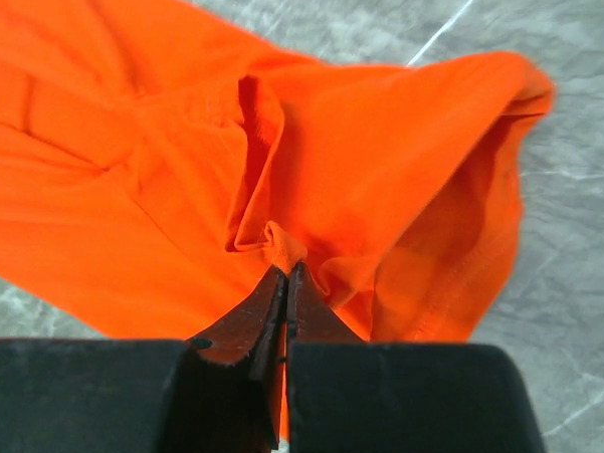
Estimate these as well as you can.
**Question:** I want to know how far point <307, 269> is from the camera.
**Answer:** 132 mm

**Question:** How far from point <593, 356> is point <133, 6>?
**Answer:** 355 mm

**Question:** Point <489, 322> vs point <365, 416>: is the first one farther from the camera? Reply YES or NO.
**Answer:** YES

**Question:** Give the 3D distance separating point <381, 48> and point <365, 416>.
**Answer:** 236 mm

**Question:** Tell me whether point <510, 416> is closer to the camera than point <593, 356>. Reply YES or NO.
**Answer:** YES

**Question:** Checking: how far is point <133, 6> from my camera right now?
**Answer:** 241 mm

